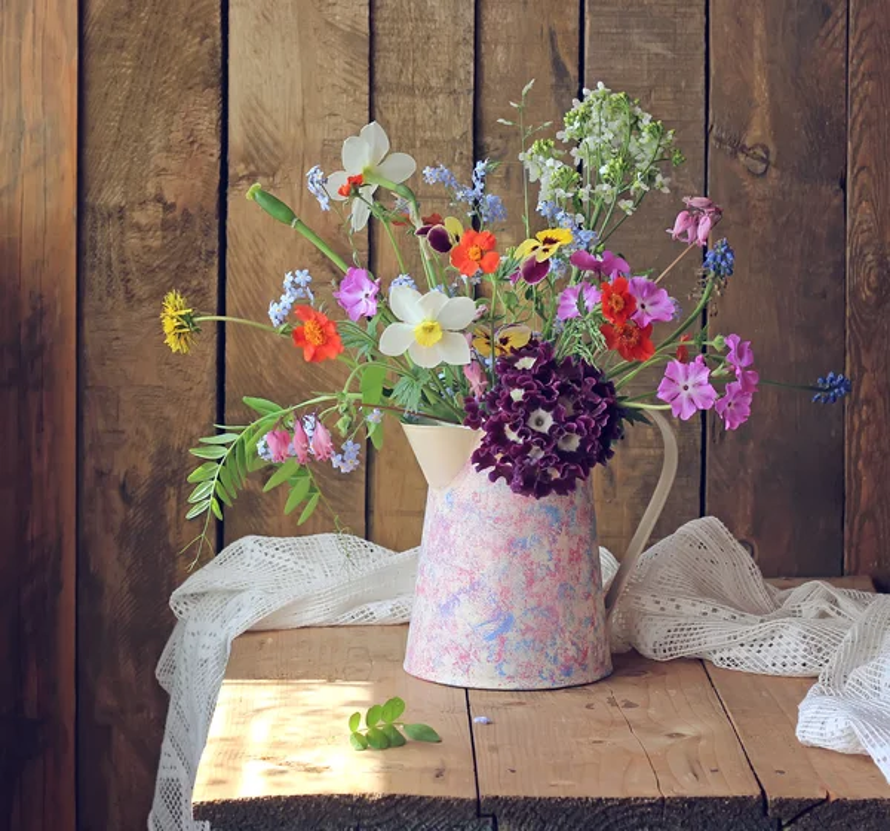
nearest pick (the surface at (754, 184), the bouquet of wildflowers at (488, 315)):
The bouquet of wildflowers at (488, 315)
estimated depth of the white narcissus flower at (367, 163):
1.43 m
closest to lens, the dark purple flower cluster at (545, 422) or the surface at (186, 557):
The dark purple flower cluster at (545, 422)
farther from camera (the surface at (89, 143) vs the jug handle at (647, 514)):
The surface at (89, 143)
